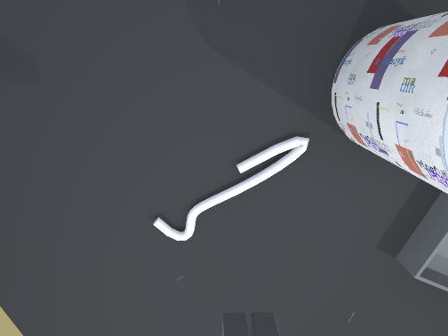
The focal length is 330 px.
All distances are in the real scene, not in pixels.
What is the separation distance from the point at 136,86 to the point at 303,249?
15.9 cm

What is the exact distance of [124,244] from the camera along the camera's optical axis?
23.1 cm

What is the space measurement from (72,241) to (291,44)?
19.6cm

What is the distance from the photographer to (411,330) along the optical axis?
26.1 cm

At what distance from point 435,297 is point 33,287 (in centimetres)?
30.1

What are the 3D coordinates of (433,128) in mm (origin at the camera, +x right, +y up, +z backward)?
(68, 13, -109)

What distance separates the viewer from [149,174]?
0.710 ft

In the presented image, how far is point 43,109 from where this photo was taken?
7.93 inches

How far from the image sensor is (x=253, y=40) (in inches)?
7.62

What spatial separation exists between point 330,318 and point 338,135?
144 mm

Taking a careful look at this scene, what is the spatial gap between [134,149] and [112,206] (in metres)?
0.04

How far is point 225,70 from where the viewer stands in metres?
0.20

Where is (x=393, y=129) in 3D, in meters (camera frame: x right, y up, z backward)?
(0.068, 0.016, -0.135)

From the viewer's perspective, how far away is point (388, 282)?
247 millimetres

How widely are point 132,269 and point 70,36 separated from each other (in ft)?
0.53

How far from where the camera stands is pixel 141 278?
0.788 feet

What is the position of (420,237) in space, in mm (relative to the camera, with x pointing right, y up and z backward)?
(133, -47, -227)

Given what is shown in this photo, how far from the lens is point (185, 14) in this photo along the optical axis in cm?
18.8
